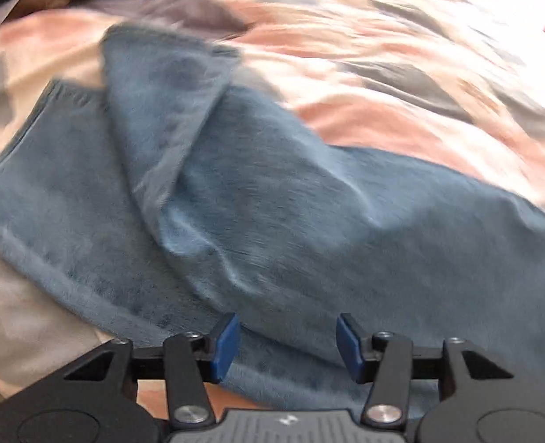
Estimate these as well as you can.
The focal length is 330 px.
Of the two, the point at x=156, y=145 and the point at x=412, y=83, the one nearest the camera is the point at x=156, y=145.
The point at x=218, y=83 and the point at x=102, y=391 sit about 22.6 cm from each other.
The point at x=412, y=83 and the point at x=151, y=202 sit about 34.7 cm from each other.
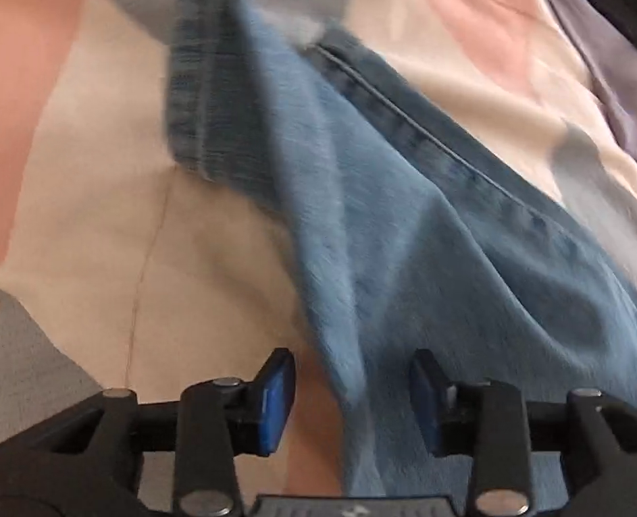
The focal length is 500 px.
Of the two, the point at x=551, y=69 and the point at x=438, y=286, the one nearest the camera is the point at x=438, y=286.
The point at x=575, y=14 and the point at x=88, y=235 sit about 35.2 cm from each other.
The point at x=551, y=69 and the point at x=48, y=250 sit about 28.8 cm from each other.
